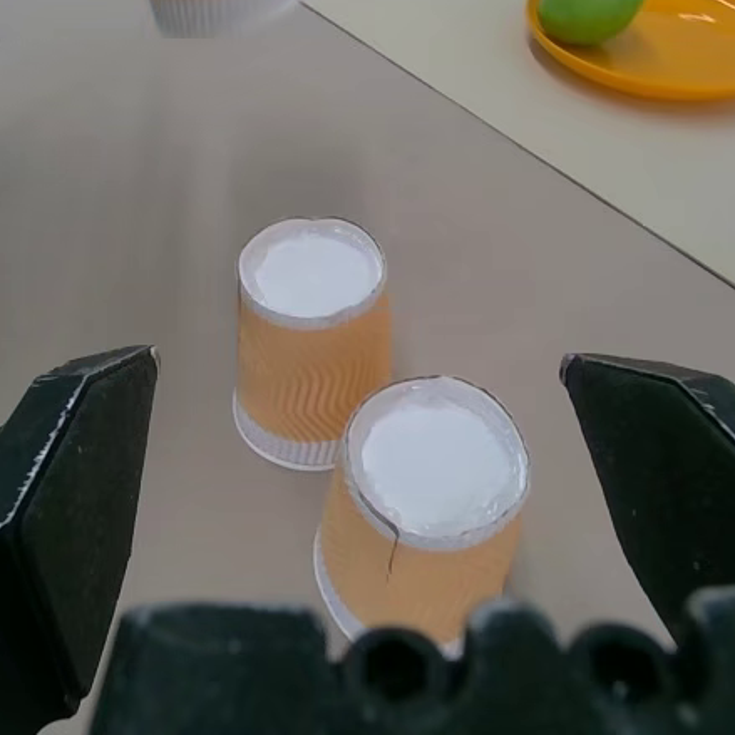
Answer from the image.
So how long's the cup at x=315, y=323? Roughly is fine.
~0.10 m
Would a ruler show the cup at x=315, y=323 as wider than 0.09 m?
no
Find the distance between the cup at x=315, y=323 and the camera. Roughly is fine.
~0.23 m
